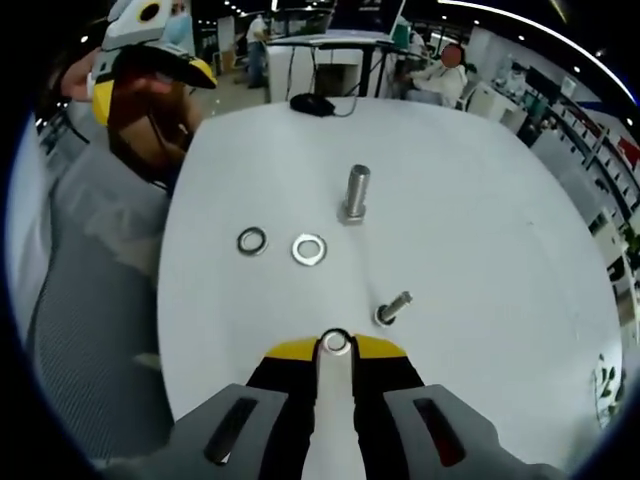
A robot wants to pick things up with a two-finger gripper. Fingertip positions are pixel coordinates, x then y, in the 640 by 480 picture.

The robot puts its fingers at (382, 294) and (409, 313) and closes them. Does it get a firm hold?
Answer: Yes

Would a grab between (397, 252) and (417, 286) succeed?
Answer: No

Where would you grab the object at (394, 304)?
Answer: [[367, 325], [414, 294]]

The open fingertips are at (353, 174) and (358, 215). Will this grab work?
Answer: Yes

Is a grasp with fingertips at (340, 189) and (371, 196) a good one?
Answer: Yes

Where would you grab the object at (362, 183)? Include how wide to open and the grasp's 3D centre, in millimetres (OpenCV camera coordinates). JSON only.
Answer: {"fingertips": [[336, 190], [375, 198]], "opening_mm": 41, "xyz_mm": [28, -50, 210]}

